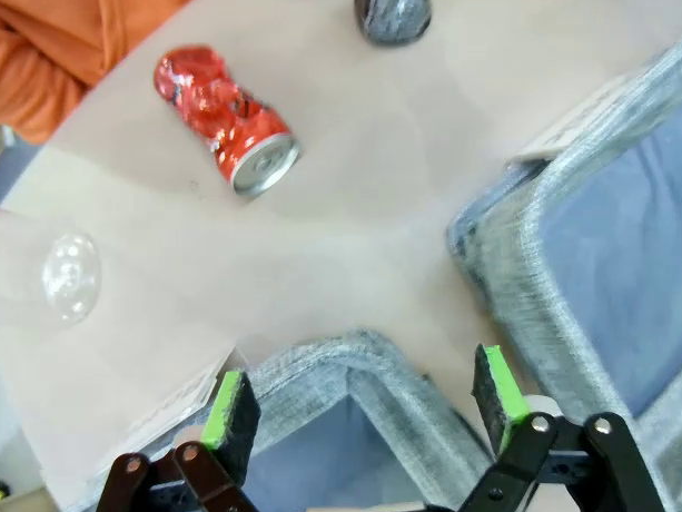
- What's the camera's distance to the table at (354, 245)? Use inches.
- 10.3 inches from the camera.
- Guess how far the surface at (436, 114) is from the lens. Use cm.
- Somewhere near 26.2 centimeters.
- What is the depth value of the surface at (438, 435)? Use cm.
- The camera is 17.4 centimeters from the surface at (438, 435).
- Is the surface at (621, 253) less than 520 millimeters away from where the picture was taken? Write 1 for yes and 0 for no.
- 1
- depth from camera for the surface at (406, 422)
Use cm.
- Around 23.5 centimeters.
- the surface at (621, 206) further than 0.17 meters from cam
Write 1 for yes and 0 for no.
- 1
